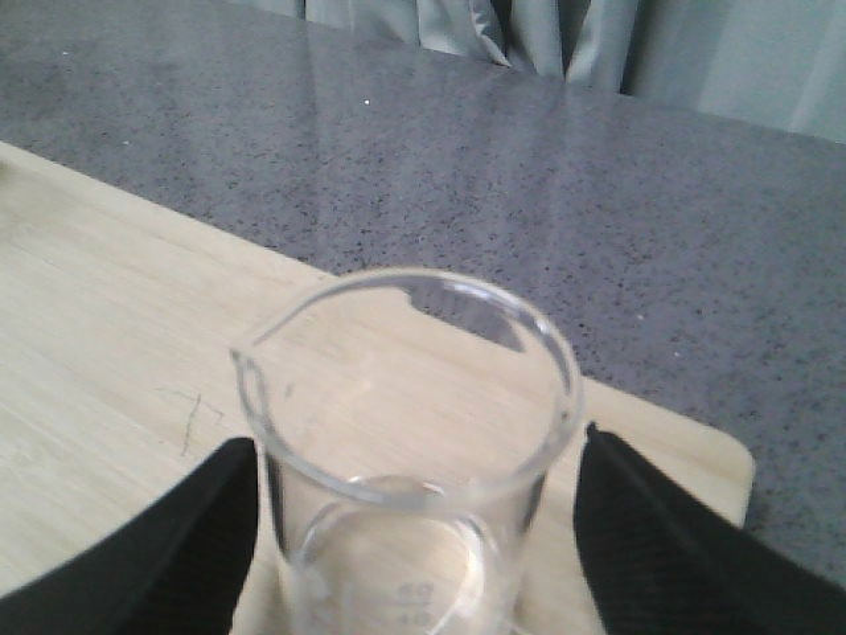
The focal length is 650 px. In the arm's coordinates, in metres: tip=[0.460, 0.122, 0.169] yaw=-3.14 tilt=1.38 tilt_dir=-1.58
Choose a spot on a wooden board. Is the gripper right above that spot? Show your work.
Wooden board: at (127, 296)
Going straight down, the gripper lands at: (426, 561)
Error right in the picture: about -0.091 m
Error up in the picture: about 0.091 m
Picture right, in the arm's axes = (cos(yaw), sin(yaw)) = (cos(-3.14), sin(-3.14)) = (-1.000, -0.002)
Picture up, in the arm's axes = (-sin(yaw), cos(yaw)) = (0.002, -1.000)
Move = error right * picture right + error up * picture up = -0.091 * (-1.000, -0.002) + 0.091 * (0.002, -1.000) = (0.091, -0.091) m
Goal = tip + move = (0.460, 0.122) + (0.091, -0.091) = (0.551, 0.031) m
Distance to move = sqrt(0.091^2 + (-0.091)^2) = 0.129 m
Lined up (within 0.02 m)? 0.129 >= 0.02, so no
